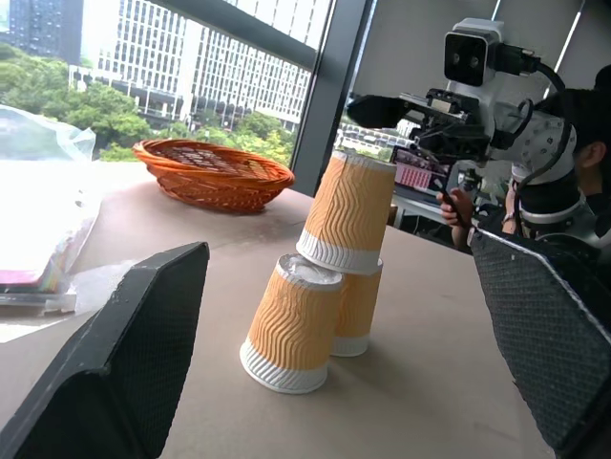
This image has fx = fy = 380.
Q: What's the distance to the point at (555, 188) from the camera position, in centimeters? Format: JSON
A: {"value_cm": 40.2}
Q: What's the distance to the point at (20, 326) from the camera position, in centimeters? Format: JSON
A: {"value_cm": 24.4}
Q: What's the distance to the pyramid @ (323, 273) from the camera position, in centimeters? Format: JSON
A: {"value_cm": 28.9}
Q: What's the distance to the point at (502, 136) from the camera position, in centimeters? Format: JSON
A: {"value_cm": 36.1}
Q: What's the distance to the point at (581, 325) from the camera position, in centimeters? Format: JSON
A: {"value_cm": 6.2}
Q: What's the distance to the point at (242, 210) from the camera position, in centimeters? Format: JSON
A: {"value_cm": 62.2}
